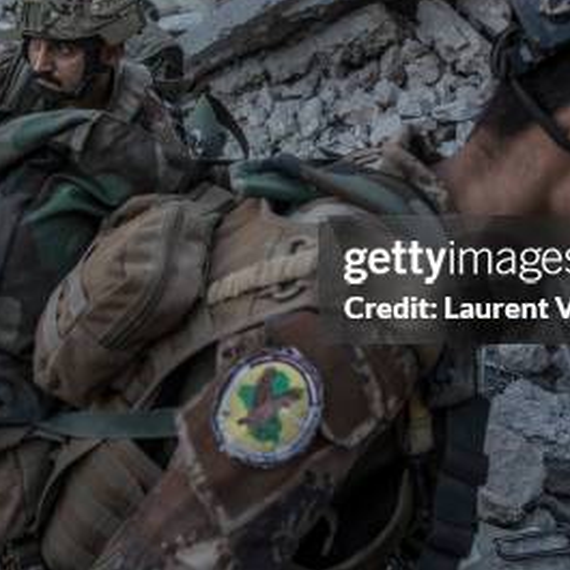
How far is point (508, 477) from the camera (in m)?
2.602
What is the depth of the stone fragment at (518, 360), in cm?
314.1
